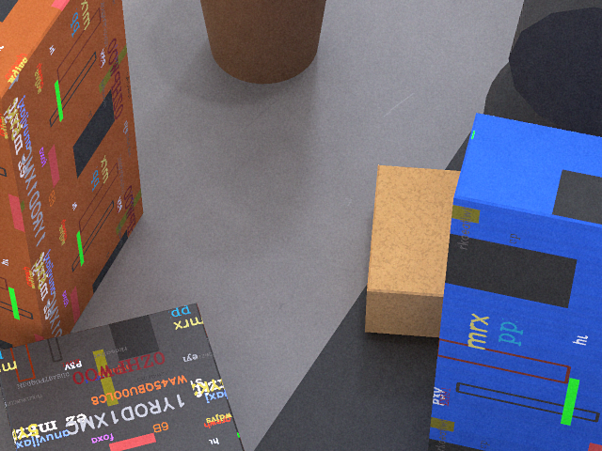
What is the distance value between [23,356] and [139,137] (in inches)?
5.79

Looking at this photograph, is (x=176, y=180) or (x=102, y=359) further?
(x=176, y=180)

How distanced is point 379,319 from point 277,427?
0.064 meters

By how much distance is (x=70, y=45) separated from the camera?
0.765 m

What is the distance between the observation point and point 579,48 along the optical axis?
0.808 metres

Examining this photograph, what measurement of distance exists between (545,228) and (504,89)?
0.217 m

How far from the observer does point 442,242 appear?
86.2cm

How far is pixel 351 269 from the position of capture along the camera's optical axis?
893 millimetres

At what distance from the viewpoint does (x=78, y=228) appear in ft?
2.754

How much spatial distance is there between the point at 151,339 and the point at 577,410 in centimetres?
17.7

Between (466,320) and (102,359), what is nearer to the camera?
(466,320)

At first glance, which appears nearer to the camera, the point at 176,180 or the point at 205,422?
the point at 205,422

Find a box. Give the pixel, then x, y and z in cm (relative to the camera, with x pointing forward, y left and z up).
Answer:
(409, 250), at (86.0, -4.6, -1.1)

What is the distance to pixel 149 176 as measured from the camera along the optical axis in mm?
924

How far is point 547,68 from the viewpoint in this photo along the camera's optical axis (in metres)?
0.822

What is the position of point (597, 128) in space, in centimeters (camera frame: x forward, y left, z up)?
(84.3, -12.3, 4.0)

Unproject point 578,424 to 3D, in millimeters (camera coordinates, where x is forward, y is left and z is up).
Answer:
(794, -108, -78)

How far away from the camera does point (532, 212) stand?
2.286 ft
